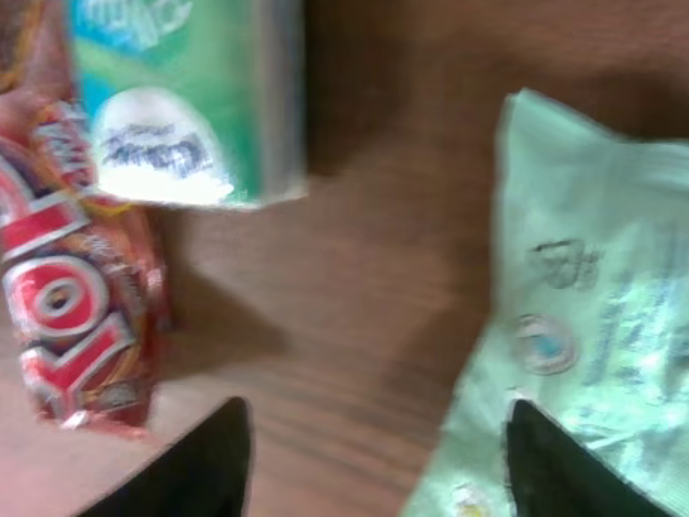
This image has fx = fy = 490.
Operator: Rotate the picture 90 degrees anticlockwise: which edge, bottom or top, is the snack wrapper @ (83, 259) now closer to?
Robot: bottom
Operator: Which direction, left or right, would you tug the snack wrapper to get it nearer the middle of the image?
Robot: right
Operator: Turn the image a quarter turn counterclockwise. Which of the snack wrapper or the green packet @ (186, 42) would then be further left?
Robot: the green packet
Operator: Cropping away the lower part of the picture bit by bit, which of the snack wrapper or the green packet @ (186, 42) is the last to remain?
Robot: the green packet
